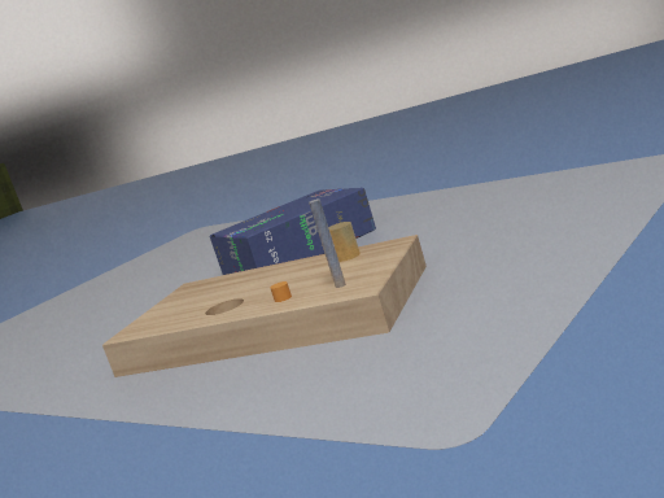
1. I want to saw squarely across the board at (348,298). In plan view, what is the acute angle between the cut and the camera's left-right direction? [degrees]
68°
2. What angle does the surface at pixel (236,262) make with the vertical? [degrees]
0°
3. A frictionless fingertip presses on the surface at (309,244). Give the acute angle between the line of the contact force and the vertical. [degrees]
90°
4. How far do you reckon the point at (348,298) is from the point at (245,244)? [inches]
5 inches
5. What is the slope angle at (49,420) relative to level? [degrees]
1°
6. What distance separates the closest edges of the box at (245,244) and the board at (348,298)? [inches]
1 inch
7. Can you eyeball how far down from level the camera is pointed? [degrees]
13°
